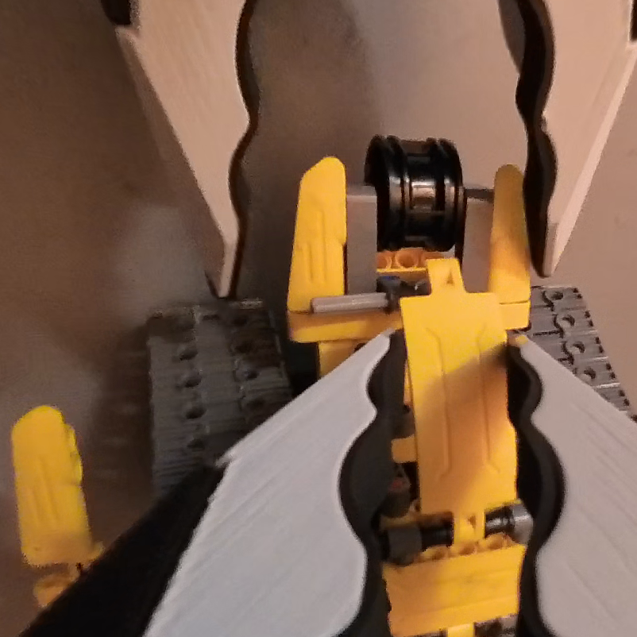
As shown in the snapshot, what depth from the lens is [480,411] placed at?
0.14 metres

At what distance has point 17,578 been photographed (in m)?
0.28

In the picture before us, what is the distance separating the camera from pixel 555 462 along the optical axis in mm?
89

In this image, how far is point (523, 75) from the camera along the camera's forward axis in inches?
5.97

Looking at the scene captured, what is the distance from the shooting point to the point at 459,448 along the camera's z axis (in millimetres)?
143
